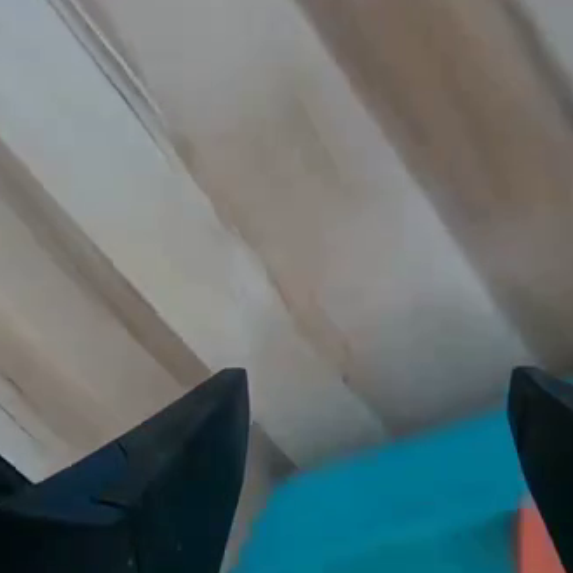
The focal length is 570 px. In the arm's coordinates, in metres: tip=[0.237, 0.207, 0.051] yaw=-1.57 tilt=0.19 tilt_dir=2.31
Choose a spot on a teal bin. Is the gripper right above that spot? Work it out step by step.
Teal bin: at (382, 530)
Spot straight below the gripper: (403, 261)
Gap right in the picture: about -0.001 m
Gap up in the picture: about -0.056 m
Picture right, in the arm's axes = (cos(yaw), sin(yaw)) = (cos(-1.57), sin(-1.57)) = (0.001, -1.000)
Picture up, in the arm's axes = (-sin(yaw), cos(yaw)) = (1.000, 0.001)
Move = gap right * picture right + gap up * picture up = -0.001 * (0.001, -1.000) + (-0.056) * (1.000, 0.001) = (-0.056, 0.001) m
Goal = tip + move = (0.237, 0.207) + (-0.056, 0.001) = (0.181, 0.208) m
Length of the move = sqrt((-0.056)^2 + 0.001^2) = 0.056 m
Lined up (within 0.02 m)? 0.056 >= 0.02, so no
